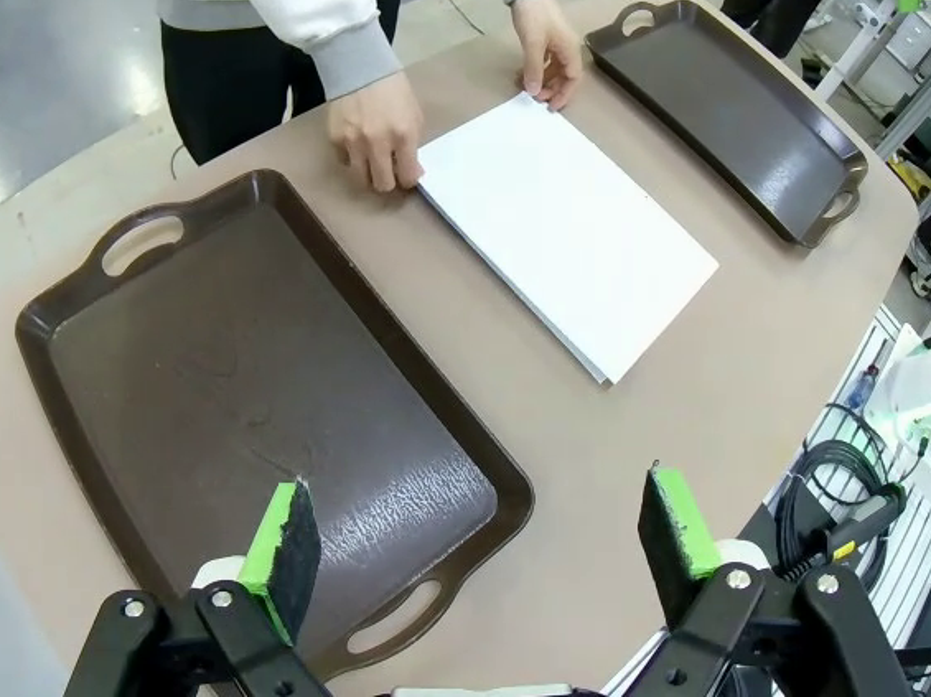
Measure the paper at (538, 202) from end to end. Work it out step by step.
Real span ≈ 30.0 cm
Endpoints: (462, 126), (665, 329)
Apparent span = √((665 - 462)² + (329 - 126)²) = 287 px
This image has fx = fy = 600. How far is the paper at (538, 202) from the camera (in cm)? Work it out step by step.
Depth = focal length × real span / apparent span = 600 × 30.0 / 287 = 62.7 cm
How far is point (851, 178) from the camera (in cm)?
71.1
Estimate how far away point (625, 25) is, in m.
0.77
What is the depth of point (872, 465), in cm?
69.8
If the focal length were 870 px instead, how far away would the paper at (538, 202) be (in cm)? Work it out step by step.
Depth = focal length × real span / apparent span = 870 × 30.0 / 287 = 90.9 cm
